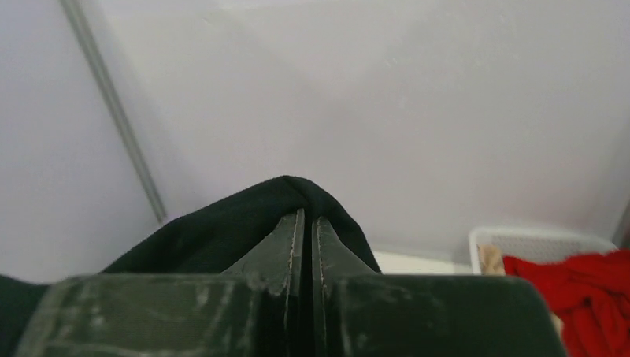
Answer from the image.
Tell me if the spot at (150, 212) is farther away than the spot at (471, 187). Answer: Yes.
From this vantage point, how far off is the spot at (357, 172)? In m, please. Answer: 0.799 m.
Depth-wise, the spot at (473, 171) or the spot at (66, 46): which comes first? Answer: The spot at (473, 171).
